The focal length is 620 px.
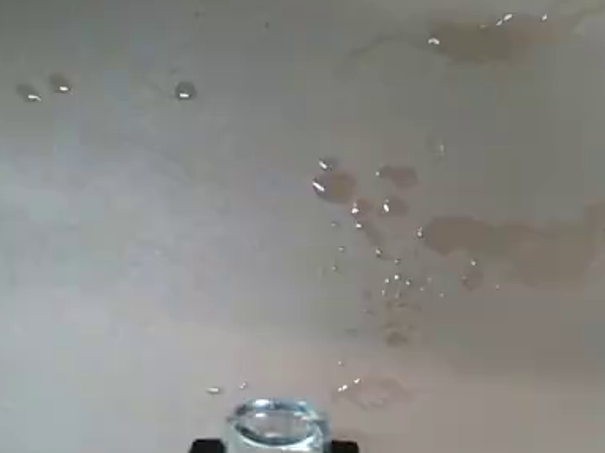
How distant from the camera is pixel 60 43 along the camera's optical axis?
0.209 metres

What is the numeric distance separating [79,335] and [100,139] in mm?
118

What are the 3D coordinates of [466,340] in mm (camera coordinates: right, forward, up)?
(78, 288, -54)

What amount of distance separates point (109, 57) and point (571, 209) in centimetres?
17.8

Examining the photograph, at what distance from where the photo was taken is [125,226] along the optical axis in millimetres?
257

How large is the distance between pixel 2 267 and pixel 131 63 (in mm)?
124

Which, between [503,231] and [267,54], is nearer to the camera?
[267,54]

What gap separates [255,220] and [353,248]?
42 mm

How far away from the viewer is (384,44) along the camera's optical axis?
202 millimetres

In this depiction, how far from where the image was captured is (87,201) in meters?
0.249

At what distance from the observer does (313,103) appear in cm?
21.7

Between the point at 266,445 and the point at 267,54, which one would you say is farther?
the point at 267,54

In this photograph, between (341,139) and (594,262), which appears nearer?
(341,139)

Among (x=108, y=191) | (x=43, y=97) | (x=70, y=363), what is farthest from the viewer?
(x=70, y=363)

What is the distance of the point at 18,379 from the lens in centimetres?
32.9

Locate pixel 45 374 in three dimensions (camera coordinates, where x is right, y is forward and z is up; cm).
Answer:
(-13.9, 32.6, -8.0)

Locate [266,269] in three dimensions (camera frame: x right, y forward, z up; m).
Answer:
(-0.016, 0.267, -0.019)

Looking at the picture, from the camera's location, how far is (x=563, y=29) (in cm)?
19.6

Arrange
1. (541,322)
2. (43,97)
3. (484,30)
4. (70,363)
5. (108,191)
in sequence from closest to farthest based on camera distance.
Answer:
(484,30) < (43,97) < (108,191) < (541,322) < (70,363)

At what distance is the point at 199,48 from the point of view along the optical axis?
207mm

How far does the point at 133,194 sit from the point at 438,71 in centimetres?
12.5

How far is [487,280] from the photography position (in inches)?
10.36

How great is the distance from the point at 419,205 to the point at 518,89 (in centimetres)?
5.7
